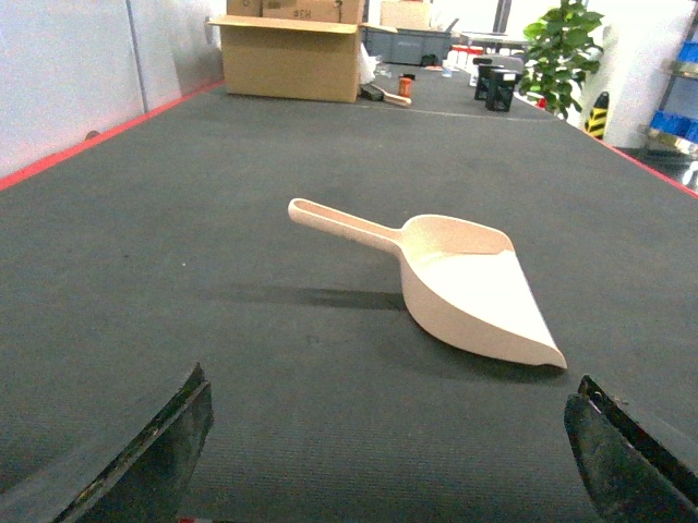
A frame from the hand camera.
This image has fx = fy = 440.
| point [326, 355] observed depth (centimetres) | 40 |
| camera-to-point [412, 247] distance (centimetres) | 53 |
| range to point [459, 373] (centimetres) | 39 |
| point [88, 301] distance to camera (centimetres) | 46 |
| distance between point [344, 197] and point [326, 355] (centimetres) | 42 |
| distance from point [459, 373] to point [412, 247] (centimetres) | 18 |
